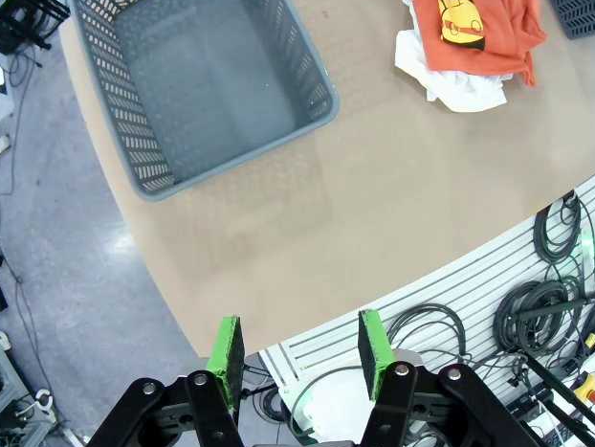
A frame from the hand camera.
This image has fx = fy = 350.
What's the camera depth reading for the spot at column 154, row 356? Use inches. 55.6 inches
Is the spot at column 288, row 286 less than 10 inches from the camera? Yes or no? No
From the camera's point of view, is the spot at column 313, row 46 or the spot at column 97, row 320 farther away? The spot at column 97, row 320
